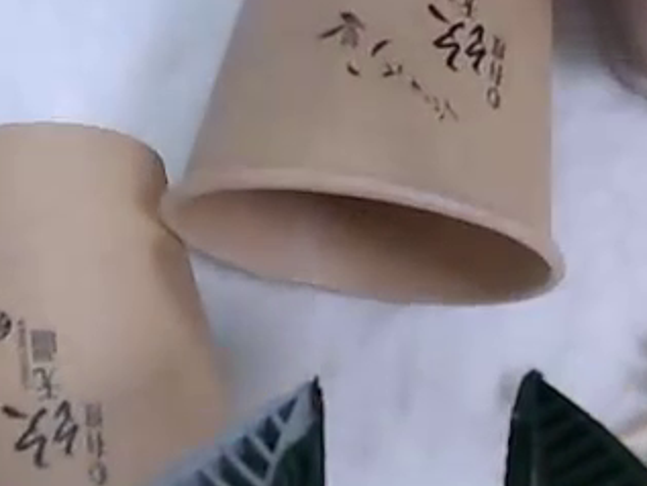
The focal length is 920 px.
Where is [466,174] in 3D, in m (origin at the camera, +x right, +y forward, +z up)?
(0.022, 0.139, 0.010)

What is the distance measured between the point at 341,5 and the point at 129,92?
0.292 ft

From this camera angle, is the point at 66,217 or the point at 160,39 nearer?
the point at 66,217

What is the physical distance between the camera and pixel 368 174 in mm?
135

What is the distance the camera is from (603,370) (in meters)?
0.193

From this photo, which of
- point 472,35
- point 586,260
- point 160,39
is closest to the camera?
point 472,35

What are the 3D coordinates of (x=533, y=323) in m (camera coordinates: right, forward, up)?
(0.046, 0.197, -0.017)

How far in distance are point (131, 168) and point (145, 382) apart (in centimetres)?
4.5

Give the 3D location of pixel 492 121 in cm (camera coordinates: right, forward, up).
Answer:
(2.7, 14.5, 1.9)

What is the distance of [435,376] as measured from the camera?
7.82 inches

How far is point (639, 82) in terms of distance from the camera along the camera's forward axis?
0.654ft

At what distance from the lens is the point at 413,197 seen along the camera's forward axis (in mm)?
135

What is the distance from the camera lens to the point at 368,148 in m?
0.137

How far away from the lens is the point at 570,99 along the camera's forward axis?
0.671 ft

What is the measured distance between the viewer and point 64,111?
0.224 meters

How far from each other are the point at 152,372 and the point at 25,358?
0.021 metres

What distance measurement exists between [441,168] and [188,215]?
5.5cm

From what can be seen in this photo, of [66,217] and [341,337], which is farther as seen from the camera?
[341,337]

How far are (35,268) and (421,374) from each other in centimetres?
8.4

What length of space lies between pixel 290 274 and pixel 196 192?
53 mm

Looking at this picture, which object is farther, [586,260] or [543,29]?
[586,260]

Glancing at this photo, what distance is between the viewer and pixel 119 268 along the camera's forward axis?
16.6 centimetres

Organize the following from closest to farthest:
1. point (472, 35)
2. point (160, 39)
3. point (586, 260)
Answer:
point (472, 35) → point (586, 260) → point (160, 39)
